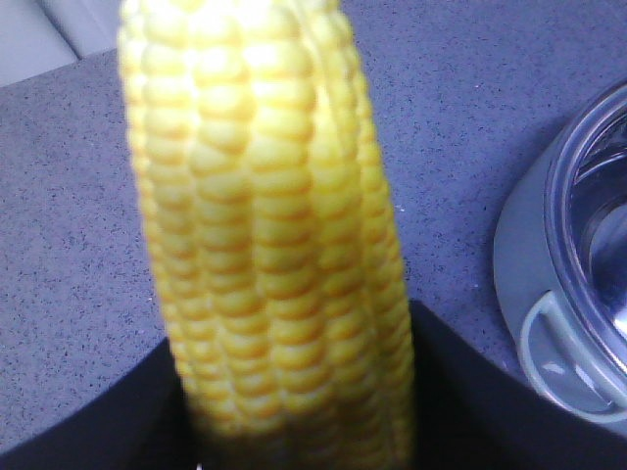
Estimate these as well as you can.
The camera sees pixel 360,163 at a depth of 7.8 cm.
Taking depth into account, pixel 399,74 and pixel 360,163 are 43.4 cm apart.
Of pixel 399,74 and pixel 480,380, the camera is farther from pixel 399,74.
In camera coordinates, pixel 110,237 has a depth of 45.5 cm.
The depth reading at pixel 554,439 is 6.3 cm.
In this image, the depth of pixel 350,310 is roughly 8.0 cm.
